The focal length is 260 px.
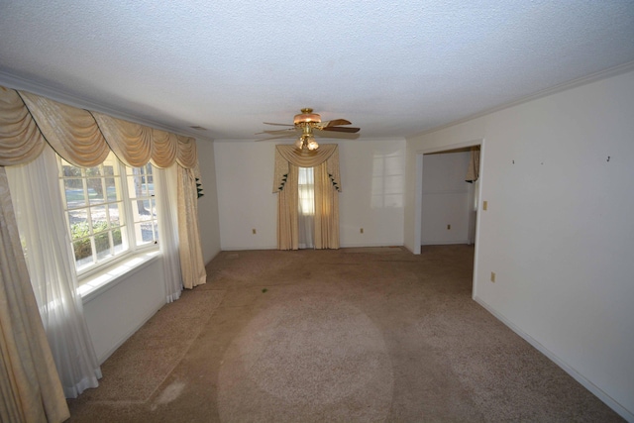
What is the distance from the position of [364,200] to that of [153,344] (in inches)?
168

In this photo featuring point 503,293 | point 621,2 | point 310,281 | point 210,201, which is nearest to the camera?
point 621,2

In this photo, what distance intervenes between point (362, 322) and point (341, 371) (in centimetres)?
79

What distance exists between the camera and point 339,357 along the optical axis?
237 cm

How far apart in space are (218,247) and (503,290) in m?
4.85

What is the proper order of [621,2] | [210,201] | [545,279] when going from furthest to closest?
[210,201] → [545,279] → [621,2]

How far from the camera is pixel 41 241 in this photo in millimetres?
1806

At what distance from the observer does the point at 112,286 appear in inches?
97.2

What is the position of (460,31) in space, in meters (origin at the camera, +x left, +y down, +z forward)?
(-0.65, -0.81, 1.18)

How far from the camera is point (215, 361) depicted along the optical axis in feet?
7.73

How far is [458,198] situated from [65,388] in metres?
6.51

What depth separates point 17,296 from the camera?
158 cm

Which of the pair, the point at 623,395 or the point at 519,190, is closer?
the point at 623,395

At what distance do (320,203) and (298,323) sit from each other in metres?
2.87

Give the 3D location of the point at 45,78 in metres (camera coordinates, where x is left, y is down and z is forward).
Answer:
(1.72, -0.84, 1.65)

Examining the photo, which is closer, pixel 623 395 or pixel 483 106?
pixel 623 395

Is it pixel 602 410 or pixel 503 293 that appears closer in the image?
pixel 602 410

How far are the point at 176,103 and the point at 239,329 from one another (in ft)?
7.63

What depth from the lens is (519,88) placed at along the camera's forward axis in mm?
2100

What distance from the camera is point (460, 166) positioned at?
18.7 ft

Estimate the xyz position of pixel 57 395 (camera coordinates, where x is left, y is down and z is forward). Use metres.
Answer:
(1.75, 1.24, 1.76)

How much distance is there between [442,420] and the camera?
1758mm

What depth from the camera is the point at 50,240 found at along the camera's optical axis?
185cm
